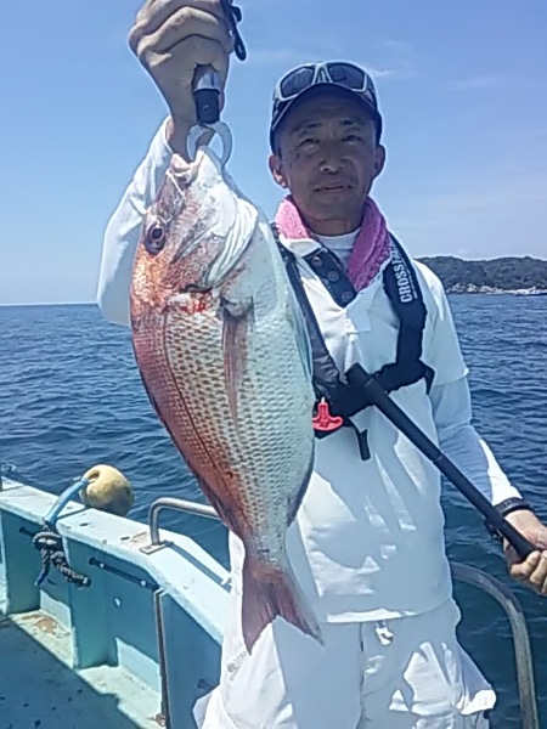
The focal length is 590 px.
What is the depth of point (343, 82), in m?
0.86
